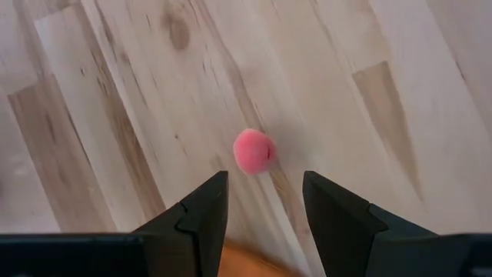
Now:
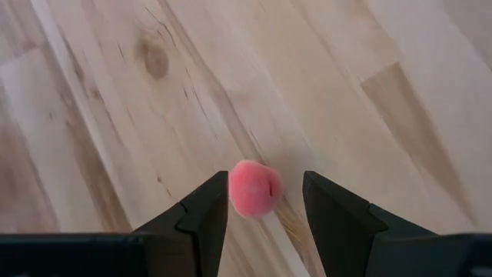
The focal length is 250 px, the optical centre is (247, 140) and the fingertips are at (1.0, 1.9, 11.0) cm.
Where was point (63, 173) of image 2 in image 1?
[94, 124]
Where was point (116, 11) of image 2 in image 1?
out of view
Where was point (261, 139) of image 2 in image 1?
[263, 112]
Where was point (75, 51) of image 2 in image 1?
[106, 15]
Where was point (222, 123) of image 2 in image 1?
[233, 95]
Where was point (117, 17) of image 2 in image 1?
out of view
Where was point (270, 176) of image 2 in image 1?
[268, 143]
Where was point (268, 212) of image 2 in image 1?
[264, 172]
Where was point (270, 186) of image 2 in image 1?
[268, 151]
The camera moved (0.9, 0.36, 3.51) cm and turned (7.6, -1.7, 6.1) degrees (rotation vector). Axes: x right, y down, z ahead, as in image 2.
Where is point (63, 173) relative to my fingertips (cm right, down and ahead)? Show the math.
Same point in image 1: (94, 124)
Lens distortion: small
Corrected for the turn = (94, 124) rotated by (-7.6, 1.7, -6.1) degrees = (104, 173)
Disparity in x = 104 - 63 = 41 px
Pixels from centre = 104 - 247 = -143 px
Depth = (focal length * move right - pixels from centre * move ahead) / disparity = (250 * 0.9 - (-143) * 3.51) / 41 = (225 - (-501.93)) / 41 = 726.93 / 41 = 17.7 cm
Right of the camera ≈ -13.2 cm
Down from the camera ≈ 2.4 cm
From the fingertips = (right, down, depth) - fingertips = (-13.2, 2.4, 17.7) - (1.0, 1.9, 11.0) = (-14.2, 0.5, 6.7) cm
Would the fingertips close on that exact spot? no
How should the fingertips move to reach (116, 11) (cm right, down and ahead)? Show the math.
Same point in image 1: out of view, so can't triangulate
Estimated depth ≈ 19.3 cm
Right of the camera ≈ -10.3 cm
Down from the camera ≈ -10.1 cm
From the fingertips = (right, down, depth) - fingertips = (-10.3, -10.1, 19.3) - (1.0, 1.9, 11.0) = (-11.3, -12.0, 8.3) cm
Would the fingertips close on that exact spot? no
